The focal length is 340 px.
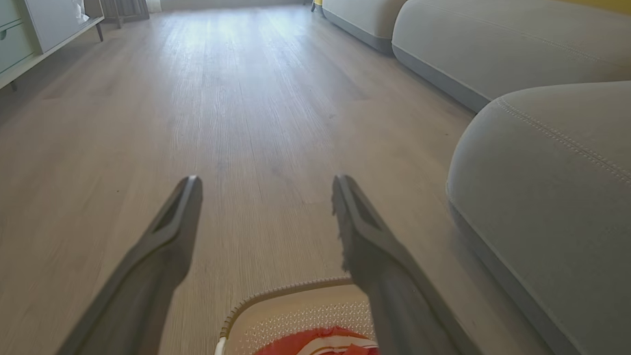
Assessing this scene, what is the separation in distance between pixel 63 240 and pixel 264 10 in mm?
2754

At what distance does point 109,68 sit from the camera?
167.2 centimetres

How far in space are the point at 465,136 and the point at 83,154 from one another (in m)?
1.09

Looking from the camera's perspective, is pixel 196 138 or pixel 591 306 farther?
pixel 196 138

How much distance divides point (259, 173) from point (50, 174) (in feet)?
2.06

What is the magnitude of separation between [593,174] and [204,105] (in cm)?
120.4

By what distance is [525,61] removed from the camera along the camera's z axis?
0.99m

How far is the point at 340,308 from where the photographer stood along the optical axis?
0.54 metres

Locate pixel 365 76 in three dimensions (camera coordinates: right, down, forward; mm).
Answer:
(238, -485, 1606)

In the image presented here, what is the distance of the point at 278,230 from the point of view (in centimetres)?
79.3

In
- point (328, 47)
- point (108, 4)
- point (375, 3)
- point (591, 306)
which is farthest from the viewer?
point (108, 4)

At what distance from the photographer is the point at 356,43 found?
2.06 metres

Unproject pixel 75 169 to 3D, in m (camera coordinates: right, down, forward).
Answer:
(-0.728, -0.021, 0.945)

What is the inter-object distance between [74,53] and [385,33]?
1.89 m

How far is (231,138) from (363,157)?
1.430 ft

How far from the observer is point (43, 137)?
1087 mm

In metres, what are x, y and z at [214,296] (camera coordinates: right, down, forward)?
(-0.194, 0.228, 0.648)

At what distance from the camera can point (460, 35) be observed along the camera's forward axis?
1.22 m

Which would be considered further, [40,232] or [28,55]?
[28,55]

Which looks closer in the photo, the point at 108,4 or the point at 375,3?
the point at 375,3

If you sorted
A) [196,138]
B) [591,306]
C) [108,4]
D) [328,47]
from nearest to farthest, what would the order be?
[591,306], [196,138], [328,47], [108,4]

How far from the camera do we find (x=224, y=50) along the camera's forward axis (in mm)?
1929

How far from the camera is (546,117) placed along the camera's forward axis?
54.1 centimetres
